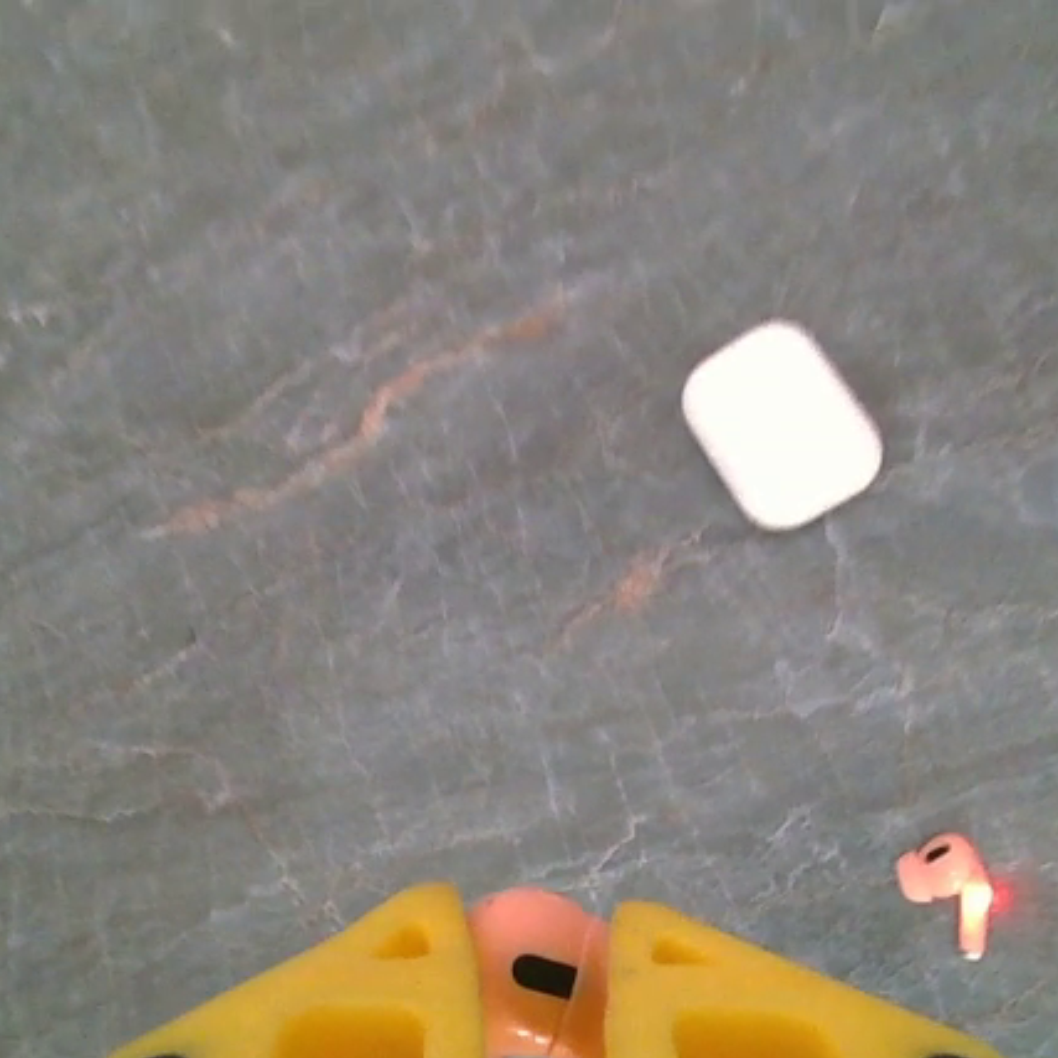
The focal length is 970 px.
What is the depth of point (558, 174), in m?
0.342
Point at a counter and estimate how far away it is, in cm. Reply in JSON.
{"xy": [122, 298], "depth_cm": 38.4}
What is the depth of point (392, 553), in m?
0.329
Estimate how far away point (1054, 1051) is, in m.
0.249
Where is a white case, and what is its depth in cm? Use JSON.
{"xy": [781, 422], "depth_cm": 28.2}
